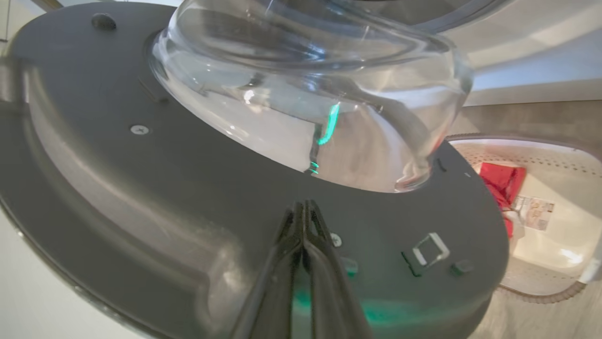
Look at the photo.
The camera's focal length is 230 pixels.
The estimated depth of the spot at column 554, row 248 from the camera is 37.9 centimetres.
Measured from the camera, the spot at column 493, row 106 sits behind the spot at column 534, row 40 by 25.2 centimetres.
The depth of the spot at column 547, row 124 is 42.2 centimetres.
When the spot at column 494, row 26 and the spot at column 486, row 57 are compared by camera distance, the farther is the spot at column 486, row 57.
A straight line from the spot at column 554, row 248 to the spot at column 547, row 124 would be 23.3 centimetres long.
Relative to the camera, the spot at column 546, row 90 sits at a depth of 36.9 centimetres.
